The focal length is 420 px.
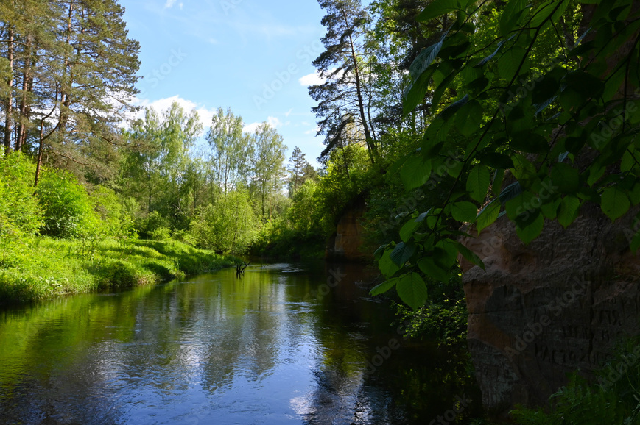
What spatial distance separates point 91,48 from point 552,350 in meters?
31.0

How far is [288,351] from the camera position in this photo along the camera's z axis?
376 inches

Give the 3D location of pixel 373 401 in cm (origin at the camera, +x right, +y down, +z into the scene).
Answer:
(85, 298, 659)

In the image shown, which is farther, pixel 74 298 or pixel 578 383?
pixel 74 298

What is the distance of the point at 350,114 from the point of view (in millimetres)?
30184

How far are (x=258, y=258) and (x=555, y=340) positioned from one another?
41671 mm

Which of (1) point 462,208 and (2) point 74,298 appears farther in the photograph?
(2) point 74,298

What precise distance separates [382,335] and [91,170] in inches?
940

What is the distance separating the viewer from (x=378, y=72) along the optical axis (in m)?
24.8

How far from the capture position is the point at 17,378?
7383mm

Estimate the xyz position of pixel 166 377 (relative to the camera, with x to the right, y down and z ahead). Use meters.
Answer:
(-2.81, 3.03, 7.85)

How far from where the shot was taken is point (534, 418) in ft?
9.88

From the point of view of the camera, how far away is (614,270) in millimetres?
4081

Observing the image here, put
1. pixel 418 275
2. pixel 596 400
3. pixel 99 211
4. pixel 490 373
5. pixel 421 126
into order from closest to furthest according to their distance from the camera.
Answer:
1. pixel 418 275
2. pixel 596 400
3. pixel 490 373
4. pixel 421 126
5. pixel 99 211

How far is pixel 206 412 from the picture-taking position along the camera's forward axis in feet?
21.1

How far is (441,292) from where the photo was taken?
31.9 ft

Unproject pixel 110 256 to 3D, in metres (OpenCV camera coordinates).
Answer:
(-9.63, 2.05, 19.86)

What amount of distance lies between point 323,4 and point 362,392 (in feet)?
91.1

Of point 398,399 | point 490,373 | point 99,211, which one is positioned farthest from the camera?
point 99,211

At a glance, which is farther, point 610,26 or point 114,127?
point 114,127

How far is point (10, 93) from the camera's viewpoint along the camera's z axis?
767 inches

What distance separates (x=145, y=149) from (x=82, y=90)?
6.32 metres

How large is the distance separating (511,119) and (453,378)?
718 centimetres
